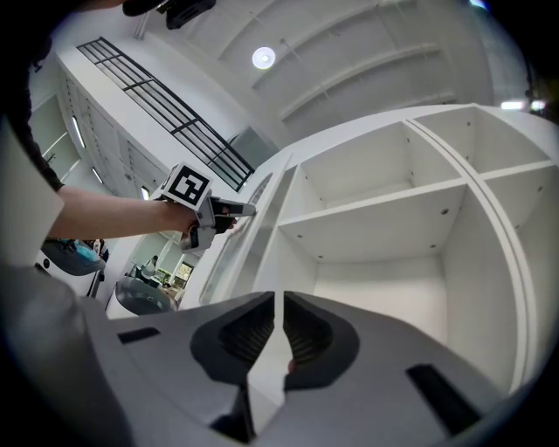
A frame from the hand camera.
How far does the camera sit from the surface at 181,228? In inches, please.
8.7 in
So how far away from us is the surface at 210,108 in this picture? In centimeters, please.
223.0 cm
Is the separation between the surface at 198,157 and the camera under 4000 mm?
Yep
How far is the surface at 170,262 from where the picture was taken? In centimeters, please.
397.5 cm
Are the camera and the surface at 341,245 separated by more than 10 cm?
Yep
